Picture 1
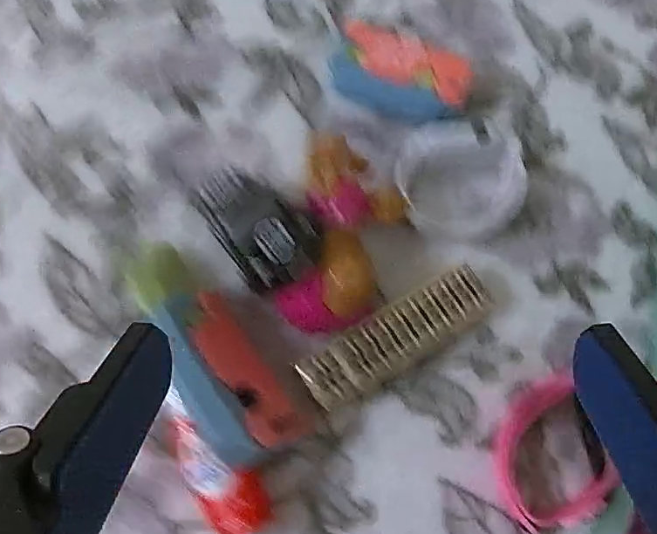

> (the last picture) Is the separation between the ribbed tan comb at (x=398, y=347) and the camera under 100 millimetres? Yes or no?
No.
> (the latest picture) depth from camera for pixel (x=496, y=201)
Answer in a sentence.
It's roughly 238 millimetres from the lens.
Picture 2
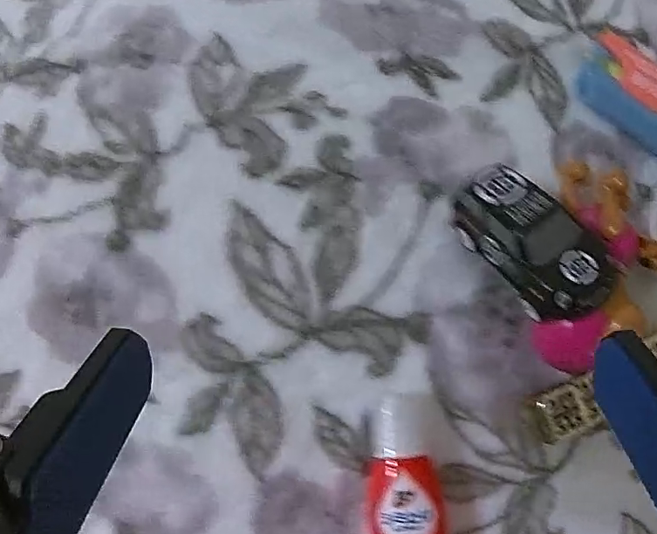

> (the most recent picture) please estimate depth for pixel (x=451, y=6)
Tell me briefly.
Looks like 240 millimetres.
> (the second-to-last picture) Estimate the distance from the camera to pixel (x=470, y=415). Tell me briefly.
About 208 millimetres.
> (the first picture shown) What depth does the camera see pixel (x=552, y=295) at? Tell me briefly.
Depth: 221 millimetres.
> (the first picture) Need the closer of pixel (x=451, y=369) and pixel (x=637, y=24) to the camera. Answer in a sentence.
That would be pixel (x=451, y=369).
